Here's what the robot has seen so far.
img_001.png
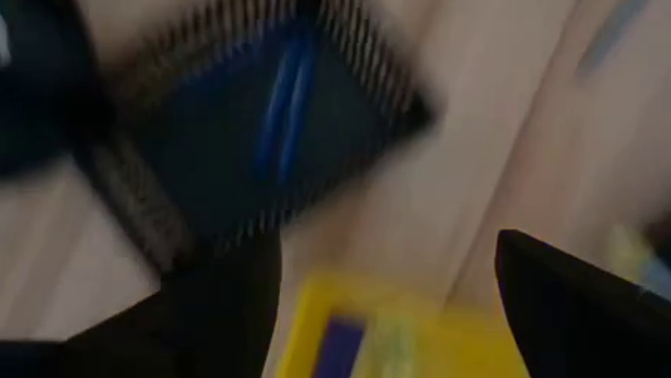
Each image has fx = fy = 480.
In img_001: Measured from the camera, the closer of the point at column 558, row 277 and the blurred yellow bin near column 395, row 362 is the point at column 558, row 277.
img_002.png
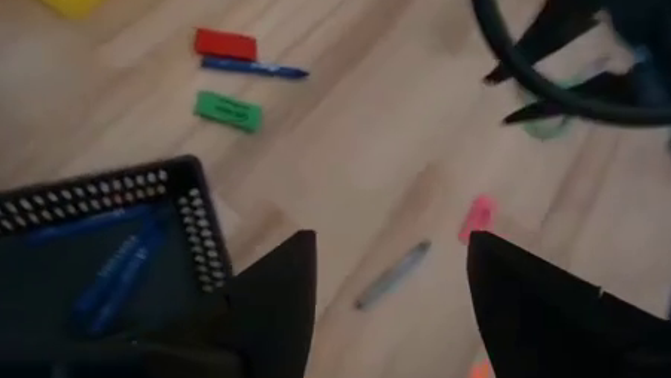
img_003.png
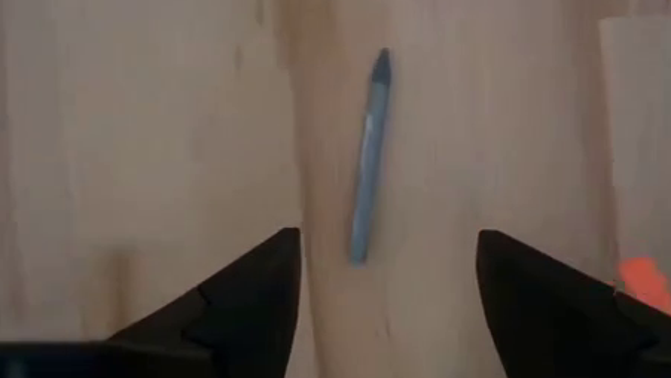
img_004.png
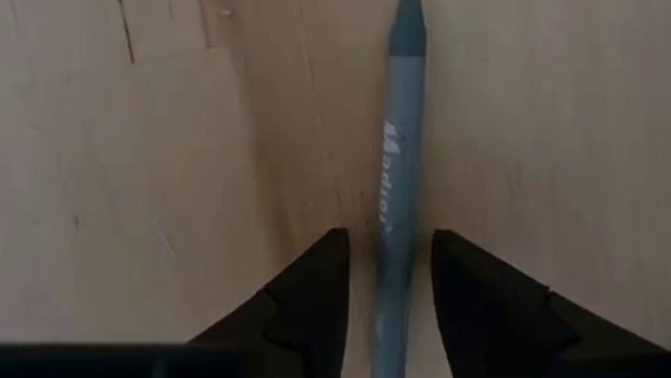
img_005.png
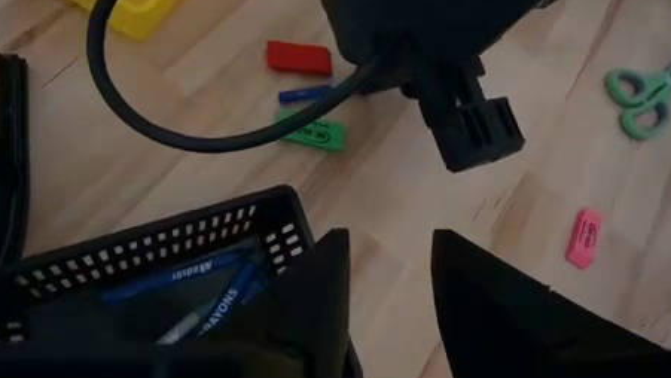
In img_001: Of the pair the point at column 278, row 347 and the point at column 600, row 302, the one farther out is the point at column 278, row 347.
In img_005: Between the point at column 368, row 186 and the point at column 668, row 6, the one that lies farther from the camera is the point at column 668, row 6.
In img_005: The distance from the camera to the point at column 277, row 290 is 7.5 cm.
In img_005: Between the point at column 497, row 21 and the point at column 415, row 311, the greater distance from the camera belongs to the point at column 415, row 311.
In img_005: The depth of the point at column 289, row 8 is 35.9 cm.
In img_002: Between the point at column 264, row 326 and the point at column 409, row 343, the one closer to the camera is the point at column 264, row 326.
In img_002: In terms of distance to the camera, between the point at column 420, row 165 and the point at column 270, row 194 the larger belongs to the point at column 420, row 165.
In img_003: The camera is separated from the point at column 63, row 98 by 19.7 cm.
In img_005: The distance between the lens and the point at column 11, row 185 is 25.4 cm.
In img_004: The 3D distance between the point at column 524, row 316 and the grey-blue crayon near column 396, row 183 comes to 4.8 cm.
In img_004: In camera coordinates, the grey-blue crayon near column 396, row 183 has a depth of 10.8 cm.
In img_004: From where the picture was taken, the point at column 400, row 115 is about 10.5 cm away.
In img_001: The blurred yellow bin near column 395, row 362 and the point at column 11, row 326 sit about 21.7 cm from each other.
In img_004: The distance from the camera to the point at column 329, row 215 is 11.1 cm.
